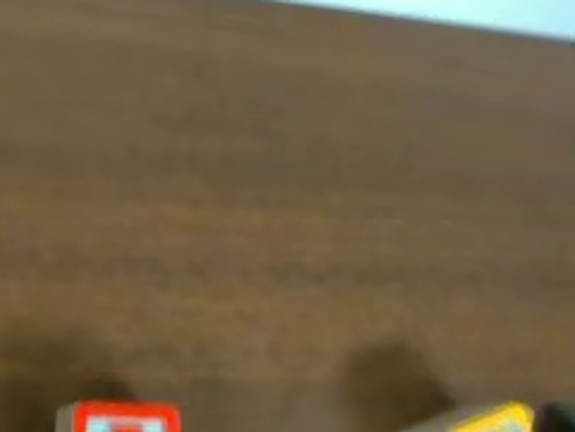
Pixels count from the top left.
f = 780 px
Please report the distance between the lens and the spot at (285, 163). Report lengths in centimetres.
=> Close to 29.3 cm.
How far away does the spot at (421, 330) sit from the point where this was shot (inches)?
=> About 11.6 in.
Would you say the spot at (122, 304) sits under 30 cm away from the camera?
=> Yes
